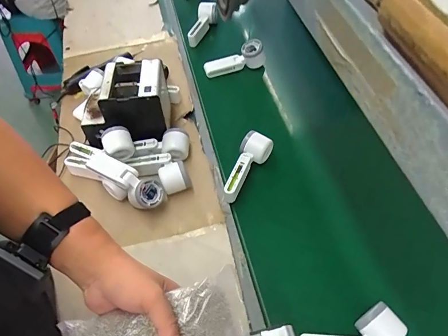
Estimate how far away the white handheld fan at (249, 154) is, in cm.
71.3
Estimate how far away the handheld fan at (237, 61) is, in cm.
93.2
